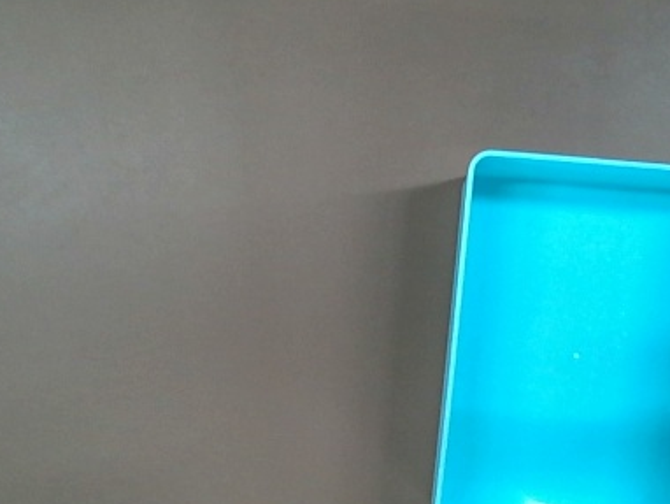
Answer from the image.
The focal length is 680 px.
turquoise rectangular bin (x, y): x=493, y=410
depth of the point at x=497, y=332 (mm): 578
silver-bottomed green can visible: 0.
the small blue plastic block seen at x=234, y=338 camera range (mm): Can't see any small blue plastic block.
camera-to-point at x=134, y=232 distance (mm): 594
